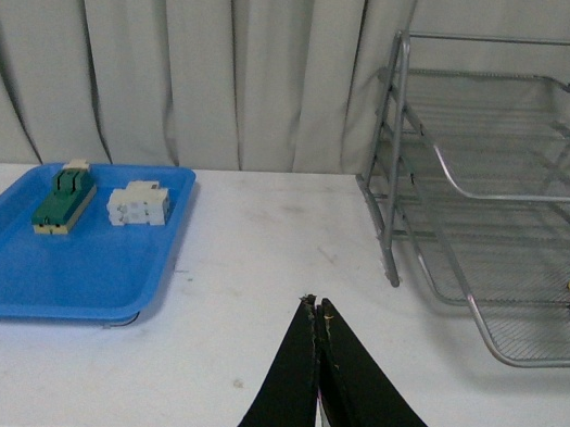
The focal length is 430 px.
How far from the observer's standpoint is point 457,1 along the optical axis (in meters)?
0.582

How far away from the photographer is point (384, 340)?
45.1cm

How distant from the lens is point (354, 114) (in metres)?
0.677

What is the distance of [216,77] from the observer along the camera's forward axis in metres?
0.635

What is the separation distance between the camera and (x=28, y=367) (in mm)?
398

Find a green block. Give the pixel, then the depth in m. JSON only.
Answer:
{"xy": [63, 197], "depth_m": 0.599}

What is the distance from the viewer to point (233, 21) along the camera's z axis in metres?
0.597

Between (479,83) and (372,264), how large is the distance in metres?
0.325

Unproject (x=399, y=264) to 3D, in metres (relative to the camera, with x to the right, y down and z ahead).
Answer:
(0.145, 0.065, 0.557)

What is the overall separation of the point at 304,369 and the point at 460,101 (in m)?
0.673

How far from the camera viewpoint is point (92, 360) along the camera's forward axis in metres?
0.408

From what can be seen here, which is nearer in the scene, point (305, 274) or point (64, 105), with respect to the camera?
point (305, 274)

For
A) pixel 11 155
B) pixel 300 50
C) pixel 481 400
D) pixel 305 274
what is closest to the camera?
pixel 481 400

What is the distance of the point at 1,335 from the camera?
429mm

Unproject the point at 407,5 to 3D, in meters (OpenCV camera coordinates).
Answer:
(0.165, -0.279, 0.581)

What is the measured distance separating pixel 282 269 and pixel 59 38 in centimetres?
45.8

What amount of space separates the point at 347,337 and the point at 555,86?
717 mm

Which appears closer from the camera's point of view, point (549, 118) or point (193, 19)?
point (193, 19)
